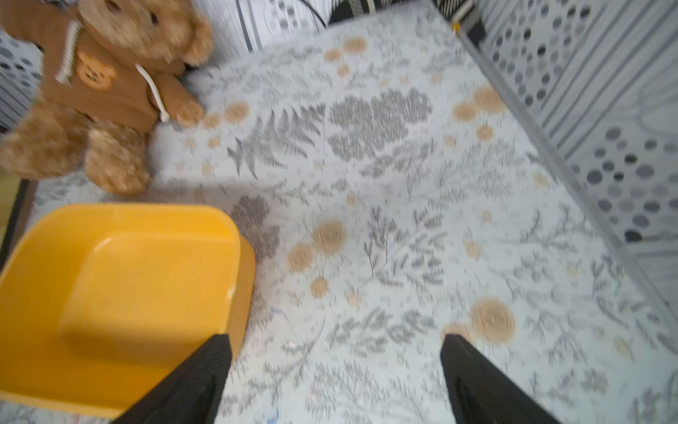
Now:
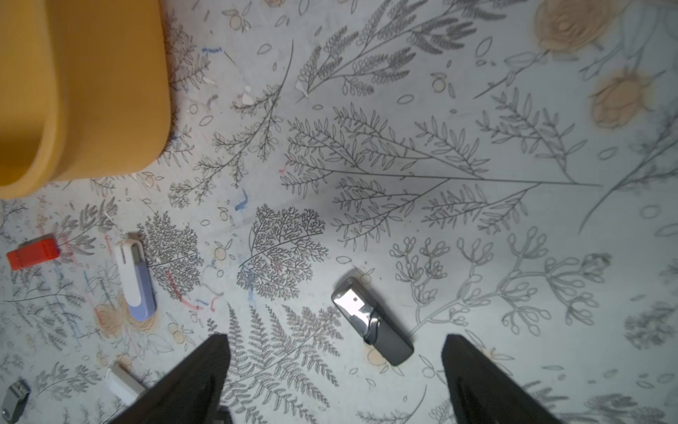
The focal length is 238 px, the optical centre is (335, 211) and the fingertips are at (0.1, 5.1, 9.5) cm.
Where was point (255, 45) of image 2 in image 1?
[302, 315]
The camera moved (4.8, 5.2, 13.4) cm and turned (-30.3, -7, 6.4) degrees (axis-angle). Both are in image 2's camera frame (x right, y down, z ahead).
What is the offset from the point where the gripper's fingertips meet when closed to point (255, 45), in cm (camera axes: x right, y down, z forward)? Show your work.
In image 1: (302, 315)
Lens distortion: small, but non-square pixels can throw off triangulation
Depth by eye: about 13.8 cm
Right of the camera: about -4.7 cm
Down from the camera: about -9.0 cm
Offset = (right, down, depth) - fingertips = (-4.7, -9.0, 13.8) - (0.1, 5.1, 9.5) = (-4.8, -14.1, 4.3) cm
If I closed now, would that point be between the fingertips? no
